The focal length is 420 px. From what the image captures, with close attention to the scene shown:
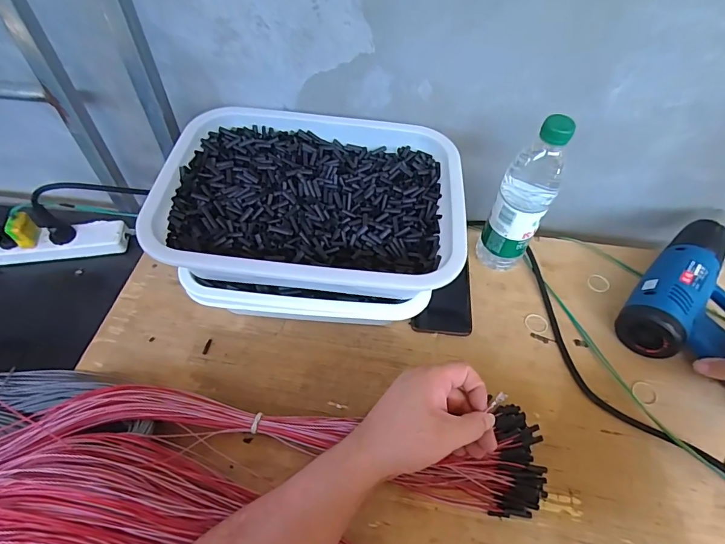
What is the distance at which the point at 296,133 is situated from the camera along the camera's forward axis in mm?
524

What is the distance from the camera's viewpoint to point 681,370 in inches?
19.79

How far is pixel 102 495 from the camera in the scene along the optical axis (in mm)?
338

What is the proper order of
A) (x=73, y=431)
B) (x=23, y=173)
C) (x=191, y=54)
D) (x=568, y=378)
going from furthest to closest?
(x=23, y=173) > (x=191, y=54) > (x=568, y=378) > (x=73, y=431)

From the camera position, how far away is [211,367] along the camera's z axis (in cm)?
49.5

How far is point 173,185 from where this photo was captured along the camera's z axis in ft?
1.477

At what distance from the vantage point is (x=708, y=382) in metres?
0.495

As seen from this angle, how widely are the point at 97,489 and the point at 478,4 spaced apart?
2.005 ft

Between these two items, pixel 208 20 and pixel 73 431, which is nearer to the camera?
pixel 73 431

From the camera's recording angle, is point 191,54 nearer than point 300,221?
No

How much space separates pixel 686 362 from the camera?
19.84 inches

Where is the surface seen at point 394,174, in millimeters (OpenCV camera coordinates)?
(39, -118, 511)

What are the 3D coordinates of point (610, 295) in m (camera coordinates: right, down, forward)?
(0.336, 0.032, 0.568)

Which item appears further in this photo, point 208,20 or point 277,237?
point 208,20

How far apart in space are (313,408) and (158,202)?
0.912 ft

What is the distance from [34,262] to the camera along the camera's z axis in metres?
0.627

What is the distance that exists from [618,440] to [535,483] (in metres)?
0.123

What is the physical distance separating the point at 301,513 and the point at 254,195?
1.038 ft

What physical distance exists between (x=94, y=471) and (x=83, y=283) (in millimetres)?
360

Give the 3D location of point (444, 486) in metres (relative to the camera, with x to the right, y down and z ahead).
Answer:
(0.084, 0.218, 0.426)

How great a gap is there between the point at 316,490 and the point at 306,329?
0.226m

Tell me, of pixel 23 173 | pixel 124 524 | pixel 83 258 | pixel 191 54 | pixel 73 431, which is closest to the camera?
pixel 124 524

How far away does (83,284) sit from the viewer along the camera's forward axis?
0.618 meters
